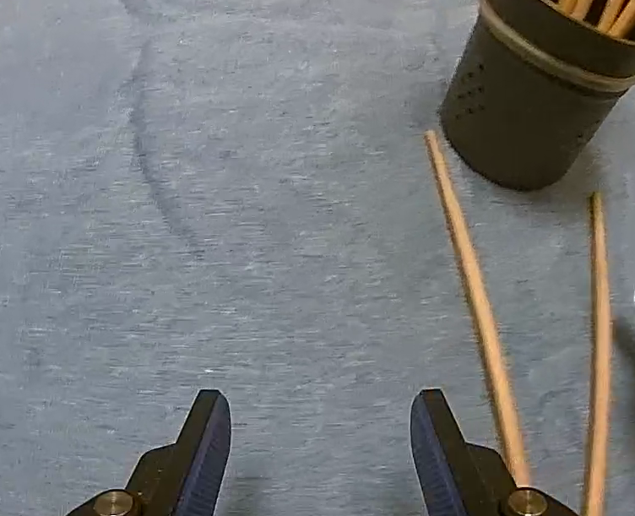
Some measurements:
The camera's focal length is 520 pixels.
- the dark holder cup at (546,88) z-depth (centimetres): 18.5
- less depth (the point at (301,184) vs the point at (331,334)): point at (331,334)
- range to the blue-clothed worktop at (158,214) (centimetres): 21.2
- the point at (621,344) observed depth (centimetres): 20.6
- estimated 3D distance, the point at (1,165) to the point at (301,184) (centimetres): 14.7
